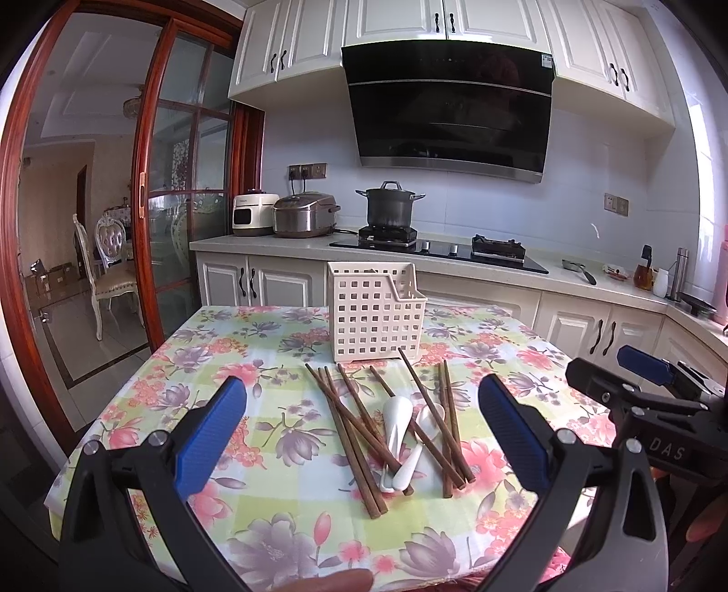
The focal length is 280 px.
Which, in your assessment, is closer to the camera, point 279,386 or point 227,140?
point 279,386

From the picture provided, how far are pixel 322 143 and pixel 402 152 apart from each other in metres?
0.525

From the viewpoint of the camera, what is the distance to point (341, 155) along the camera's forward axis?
4.687ft

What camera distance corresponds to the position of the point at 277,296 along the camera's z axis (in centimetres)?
112.2

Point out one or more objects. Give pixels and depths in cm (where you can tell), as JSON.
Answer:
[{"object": "cream perforated utensil basket", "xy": [376, 312], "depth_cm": 42.1}, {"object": "pot", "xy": [391, 206], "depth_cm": 107.6}, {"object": "kitchen counter", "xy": [273, 244], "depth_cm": 108.7}, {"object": "floral tablecloth", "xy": [255, 347], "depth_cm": 47.1}, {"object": "glass sliding door", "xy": [183, 182]}]

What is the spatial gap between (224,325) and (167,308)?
3.525 ft

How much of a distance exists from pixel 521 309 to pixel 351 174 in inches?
44.21

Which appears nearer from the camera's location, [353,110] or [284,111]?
[353,110]

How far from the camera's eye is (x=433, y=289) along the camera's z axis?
894 mm

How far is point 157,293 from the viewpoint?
119.9 centimetres

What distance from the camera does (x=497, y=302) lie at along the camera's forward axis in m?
0.832

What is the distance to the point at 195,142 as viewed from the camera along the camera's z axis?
3.954 ft

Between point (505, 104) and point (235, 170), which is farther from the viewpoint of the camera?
point (235, 170)

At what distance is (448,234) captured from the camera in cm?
136.7

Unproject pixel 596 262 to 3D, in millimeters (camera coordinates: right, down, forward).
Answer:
(1255, -202, 1111)

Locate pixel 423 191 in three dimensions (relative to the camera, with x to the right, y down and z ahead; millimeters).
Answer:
(311, -554, 1344)

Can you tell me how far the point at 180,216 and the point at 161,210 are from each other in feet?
0.480

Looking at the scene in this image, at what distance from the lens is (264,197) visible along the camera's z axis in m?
1.316
